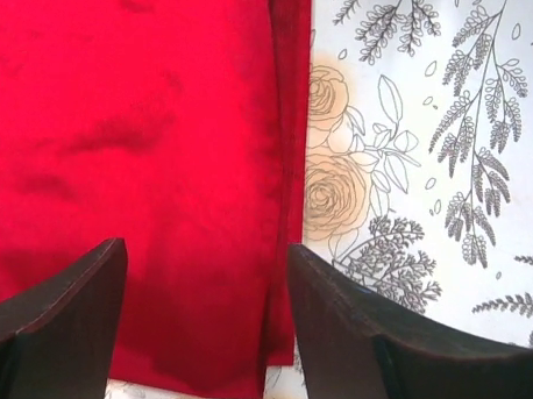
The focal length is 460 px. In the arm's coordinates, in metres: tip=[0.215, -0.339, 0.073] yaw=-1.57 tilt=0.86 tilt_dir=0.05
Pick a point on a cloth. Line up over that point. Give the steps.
Cloth: pixel (61, 79)
Where the gripper would land: (211, 237)
Gap right in the picture: about -0.064 m
Gap up in the picture: about 0.067 m
Picture right, in the arm's axes = (cos(yaw), sin(yaw)) = (cos(-1.57), sin(-1.57)) = (0.001, -1.000)
Picture up, in the arm's axes = (-sin(yaw), cos(yaw)) = (1.000, 0.001)
Move = gap right * picture right + gap up * picture up = -0.064 * (0.001, -1.000) + 0.067 * (1.000, 0.001) = (0.067, 0.064) m
Goal = tip + move = (0.215, -0.339) + (0.067, 0.064) = (0.282, -0.275) m
Distance to move = sqrt(0.067^2 + 0.064^2) = 0.093 m
Already lined up (within 0.02 m)? 0.093 >= 0.02, so no
